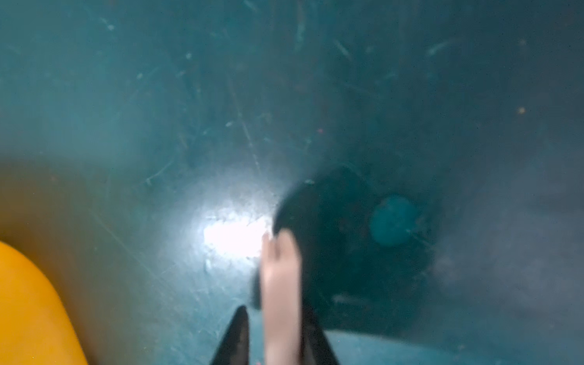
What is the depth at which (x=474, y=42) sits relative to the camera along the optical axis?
0.06m

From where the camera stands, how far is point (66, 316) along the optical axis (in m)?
0.12

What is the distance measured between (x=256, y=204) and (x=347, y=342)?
0.06 m

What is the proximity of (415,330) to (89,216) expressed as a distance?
0.417 ft

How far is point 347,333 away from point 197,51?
9.8cm

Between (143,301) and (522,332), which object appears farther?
(143,301)

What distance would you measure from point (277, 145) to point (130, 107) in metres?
0.05

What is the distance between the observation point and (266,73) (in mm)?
71

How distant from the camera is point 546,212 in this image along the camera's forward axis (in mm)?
71

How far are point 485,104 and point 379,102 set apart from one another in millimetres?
23

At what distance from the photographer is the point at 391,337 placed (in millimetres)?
91

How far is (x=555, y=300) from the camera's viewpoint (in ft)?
0.26

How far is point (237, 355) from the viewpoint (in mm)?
71

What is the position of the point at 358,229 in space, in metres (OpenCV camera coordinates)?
(0.019, 0.013, 0.081)

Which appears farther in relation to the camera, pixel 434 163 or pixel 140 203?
pixel 140 203

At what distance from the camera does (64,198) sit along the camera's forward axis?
101 millimetres

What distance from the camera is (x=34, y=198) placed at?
0.341 ft

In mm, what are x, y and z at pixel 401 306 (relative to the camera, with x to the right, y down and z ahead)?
(33, 36, 87)

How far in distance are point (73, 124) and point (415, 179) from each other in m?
0.12

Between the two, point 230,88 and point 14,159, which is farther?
point 14,159

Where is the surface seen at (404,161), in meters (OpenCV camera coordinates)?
(0.029, -0.005, 0.072)
